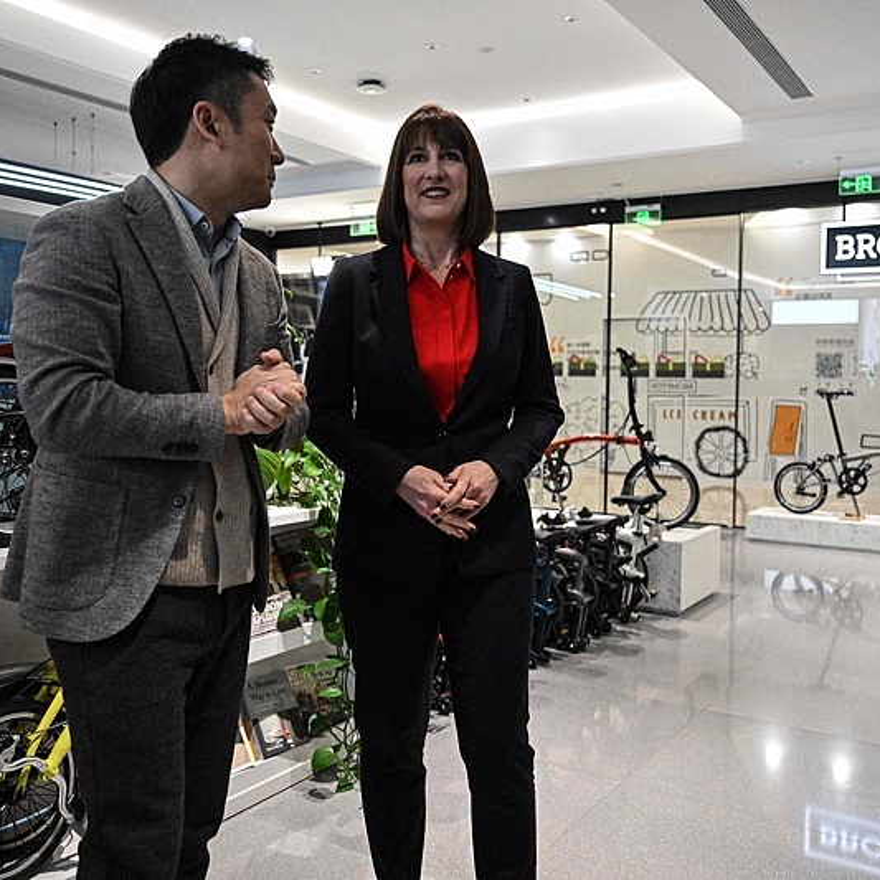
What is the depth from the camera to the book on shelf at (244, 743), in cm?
290.6
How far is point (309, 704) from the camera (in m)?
3.191
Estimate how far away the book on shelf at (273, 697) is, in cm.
309.8
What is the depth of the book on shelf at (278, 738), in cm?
300.8
